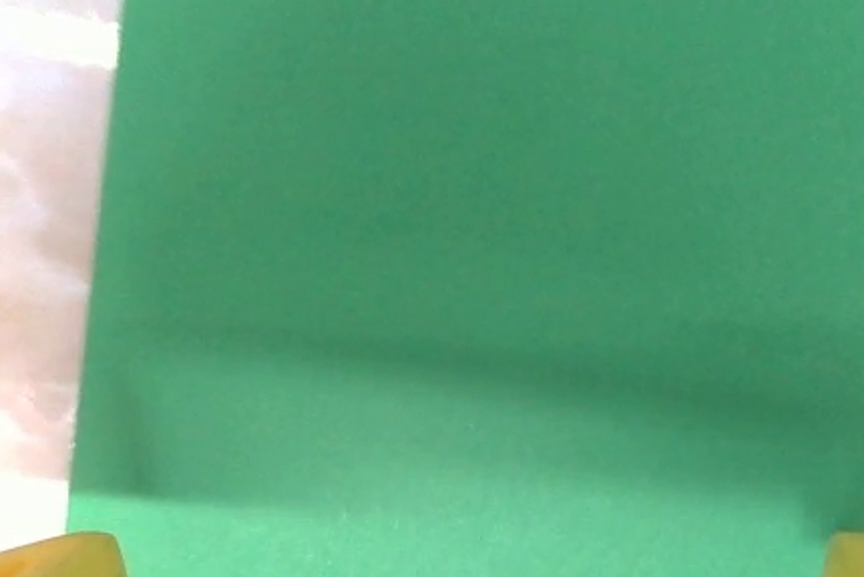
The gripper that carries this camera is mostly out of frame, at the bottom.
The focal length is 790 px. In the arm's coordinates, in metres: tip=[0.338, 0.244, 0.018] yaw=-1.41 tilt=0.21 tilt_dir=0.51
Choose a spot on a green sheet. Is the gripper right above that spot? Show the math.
Green sheet: pixel (601, 224)
Going straight down, the gripper lands at: (480, 522)
Error right in the image ≈ 0.014 m
Error up in the image ≈ 0.039 m
Image right, in the arm's axes = (cos(yaw), sin(yaw)) = (cos(-1.41), sin(-1.41)) = (0.160, -0.987)
Image up, in the arm's axes = (-sin(yaw), cos(yaw)) = (0.987, 0.160)
Move = error right × image right + error up × image up = 0.014 × (0.160, -0.987) + 0.039 × (0.987, 0.160) = (0.041, -0.008) m
Target = tip + move = (0.338, 0.244) + (0.041, -0.008) = (0.379, 0.236) m
Length of the move = √(0.041² + (-0.008)²) = 0.042 m
Lined up (within 0.02 m)? 0.042 ≥ 0.02, so no
